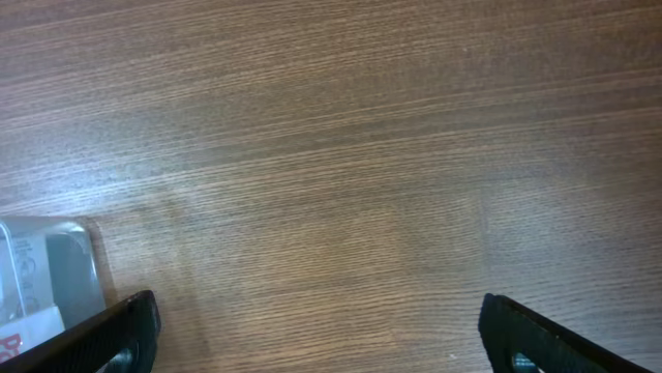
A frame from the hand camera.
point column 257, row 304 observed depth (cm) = 24
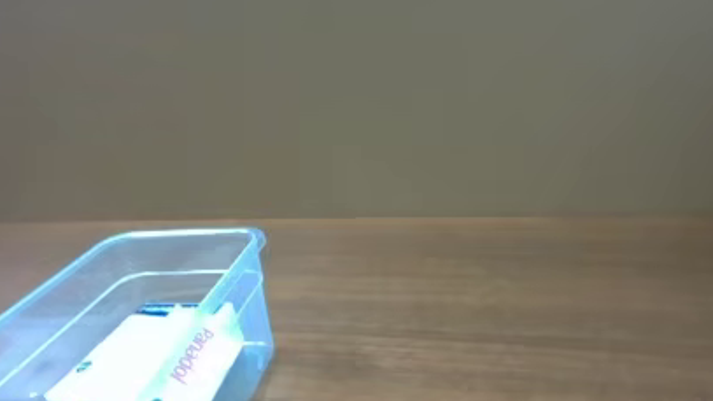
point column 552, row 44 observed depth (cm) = 54
